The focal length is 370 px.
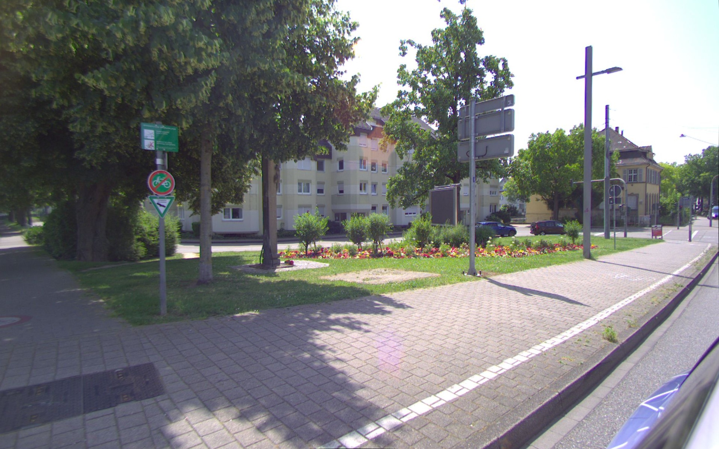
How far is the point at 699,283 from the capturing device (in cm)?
970

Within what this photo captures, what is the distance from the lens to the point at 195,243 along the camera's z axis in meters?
37.1

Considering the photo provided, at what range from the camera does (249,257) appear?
13.8 m

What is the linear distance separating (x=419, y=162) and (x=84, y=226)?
1931 centimetres

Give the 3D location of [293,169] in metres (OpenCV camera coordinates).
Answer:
(-6.78, -5.35, 40.76)

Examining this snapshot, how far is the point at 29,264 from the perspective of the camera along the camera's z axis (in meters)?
11.5

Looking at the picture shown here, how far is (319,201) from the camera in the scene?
44709 mm

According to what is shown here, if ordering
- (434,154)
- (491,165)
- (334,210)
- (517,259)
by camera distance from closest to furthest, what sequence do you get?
1. (517,259)
2. (434,154)
3. (491,165)
4. (334,210)

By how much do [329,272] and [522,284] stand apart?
14.6 feet

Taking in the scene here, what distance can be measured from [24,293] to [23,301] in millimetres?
973

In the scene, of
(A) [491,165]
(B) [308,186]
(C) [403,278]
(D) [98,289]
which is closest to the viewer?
(D) [98,289]

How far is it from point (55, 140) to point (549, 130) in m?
55.2

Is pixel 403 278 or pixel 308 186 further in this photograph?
pixel 308 186

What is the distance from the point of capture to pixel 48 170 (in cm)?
1362

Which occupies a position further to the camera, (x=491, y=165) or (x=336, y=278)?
(x=491, y=165)

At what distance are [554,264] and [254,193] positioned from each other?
33.1 meters

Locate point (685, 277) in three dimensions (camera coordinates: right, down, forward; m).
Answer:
(8.13, 1.36, 9.13)

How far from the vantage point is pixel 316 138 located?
776 cm

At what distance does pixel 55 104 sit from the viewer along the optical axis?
6.10 meters

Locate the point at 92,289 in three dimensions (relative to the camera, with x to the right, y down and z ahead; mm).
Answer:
(-4615, 1174, 6548)

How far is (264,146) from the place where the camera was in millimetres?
7599

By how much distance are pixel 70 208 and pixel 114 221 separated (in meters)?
1.53

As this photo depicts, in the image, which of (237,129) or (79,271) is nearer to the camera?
(237,129)
